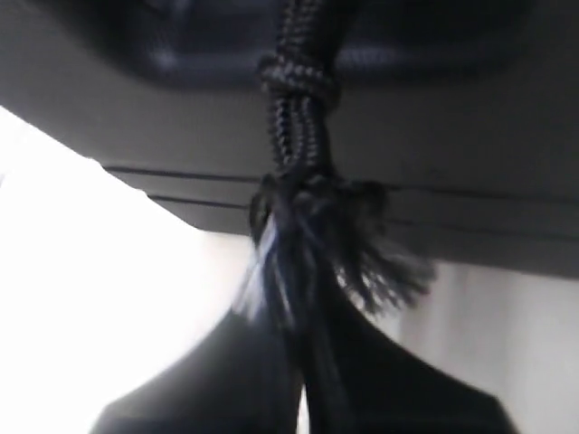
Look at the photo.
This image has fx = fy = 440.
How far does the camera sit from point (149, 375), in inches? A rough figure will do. 12
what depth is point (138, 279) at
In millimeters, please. 333
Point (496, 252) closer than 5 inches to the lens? No
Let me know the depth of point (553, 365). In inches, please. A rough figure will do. 9
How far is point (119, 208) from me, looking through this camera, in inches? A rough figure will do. 15
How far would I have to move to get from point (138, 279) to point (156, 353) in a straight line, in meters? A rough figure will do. 0.06
